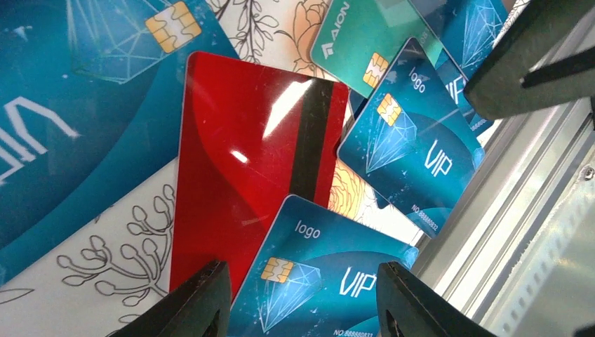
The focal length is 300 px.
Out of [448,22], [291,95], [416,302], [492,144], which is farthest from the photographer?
[492,144]

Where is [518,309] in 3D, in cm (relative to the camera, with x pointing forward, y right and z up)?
(22.9, 16.7, -10.8)

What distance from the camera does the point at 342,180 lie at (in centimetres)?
11.4

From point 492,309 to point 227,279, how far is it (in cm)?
19.7

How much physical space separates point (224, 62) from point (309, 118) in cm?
3.2

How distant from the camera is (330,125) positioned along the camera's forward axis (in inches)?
4.11

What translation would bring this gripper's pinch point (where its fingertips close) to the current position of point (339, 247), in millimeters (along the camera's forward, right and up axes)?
(26, 14, 3)

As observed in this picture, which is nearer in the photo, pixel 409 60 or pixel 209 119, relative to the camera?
pixel 209 119

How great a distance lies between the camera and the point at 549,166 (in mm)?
200

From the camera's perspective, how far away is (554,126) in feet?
0.625

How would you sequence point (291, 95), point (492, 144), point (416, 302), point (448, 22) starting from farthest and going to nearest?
point (492, 144) > point (448, 22) > point (291, 95) > point (416, 302)

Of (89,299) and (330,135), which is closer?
(89,299)

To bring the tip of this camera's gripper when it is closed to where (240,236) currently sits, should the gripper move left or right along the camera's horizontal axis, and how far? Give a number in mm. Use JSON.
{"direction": "left", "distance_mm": 21}

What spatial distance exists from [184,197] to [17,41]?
1.92 inches

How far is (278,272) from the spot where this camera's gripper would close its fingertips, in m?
0.017

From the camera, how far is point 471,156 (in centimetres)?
15.3

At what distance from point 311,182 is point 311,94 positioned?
30mm

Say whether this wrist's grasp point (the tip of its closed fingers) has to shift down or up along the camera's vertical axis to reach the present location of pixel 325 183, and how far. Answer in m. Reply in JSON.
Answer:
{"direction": "up", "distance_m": 0.029}

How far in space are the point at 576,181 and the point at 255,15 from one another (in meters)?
0.265

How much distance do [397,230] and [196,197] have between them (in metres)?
0.092

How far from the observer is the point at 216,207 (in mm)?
91

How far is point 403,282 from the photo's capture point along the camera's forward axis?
7.7 cm

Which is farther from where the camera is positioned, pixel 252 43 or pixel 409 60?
pixel 409 60

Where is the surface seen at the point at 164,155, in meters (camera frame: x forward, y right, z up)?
(0.080, -0.036, 0.003)

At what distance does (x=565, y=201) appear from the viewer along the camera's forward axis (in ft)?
0.736

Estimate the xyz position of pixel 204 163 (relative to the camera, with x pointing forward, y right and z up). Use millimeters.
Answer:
(86, -27, 1)

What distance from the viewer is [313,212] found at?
0.110 meters
